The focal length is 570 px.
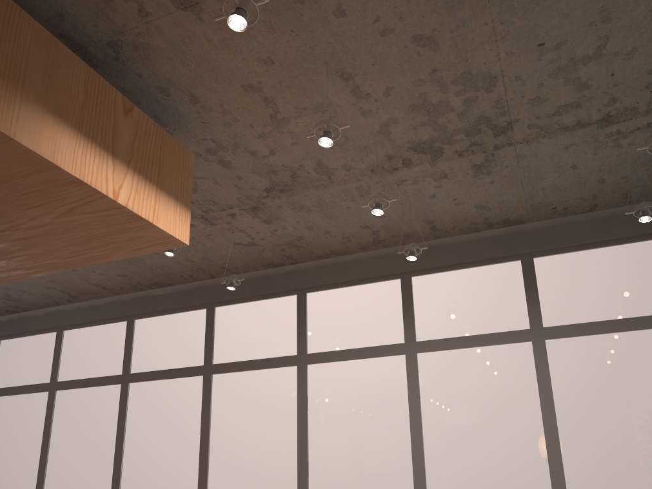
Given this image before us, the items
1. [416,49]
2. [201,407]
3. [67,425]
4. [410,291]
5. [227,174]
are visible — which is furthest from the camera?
[67,425]

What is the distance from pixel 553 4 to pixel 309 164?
175 cm

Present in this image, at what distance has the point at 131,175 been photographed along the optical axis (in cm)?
283

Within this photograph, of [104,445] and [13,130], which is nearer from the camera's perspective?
[13,130]

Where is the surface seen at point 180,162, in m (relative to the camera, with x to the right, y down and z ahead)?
(-0.82, -0.46, 3.25)

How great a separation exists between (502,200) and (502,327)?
39.9 inches

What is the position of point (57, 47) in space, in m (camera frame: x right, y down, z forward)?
(-1.16, -0.84, 2.54)

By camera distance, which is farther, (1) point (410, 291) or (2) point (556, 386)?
(1) point (410, 291)

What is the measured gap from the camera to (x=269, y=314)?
5454 mm

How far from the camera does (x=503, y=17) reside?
109 inches

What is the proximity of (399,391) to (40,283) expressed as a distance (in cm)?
388

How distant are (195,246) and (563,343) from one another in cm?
318

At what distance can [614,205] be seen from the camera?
4532 millimetres

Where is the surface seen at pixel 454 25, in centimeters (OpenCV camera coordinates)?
(61, -103, 281)

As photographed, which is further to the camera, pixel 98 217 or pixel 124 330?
pixel 124 330

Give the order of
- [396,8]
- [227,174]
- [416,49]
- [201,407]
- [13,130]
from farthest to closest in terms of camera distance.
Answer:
1. [201,407]
2. [227,174]
3. [416,49]
4. [396,8]
5. [13,130]

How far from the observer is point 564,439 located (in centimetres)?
408

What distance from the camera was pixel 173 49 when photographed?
9.55 feet

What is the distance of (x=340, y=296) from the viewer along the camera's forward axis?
5.23 m

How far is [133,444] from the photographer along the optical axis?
5.51m

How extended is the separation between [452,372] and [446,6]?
2.87 meters

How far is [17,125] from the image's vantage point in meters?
2.25

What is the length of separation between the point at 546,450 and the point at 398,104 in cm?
272
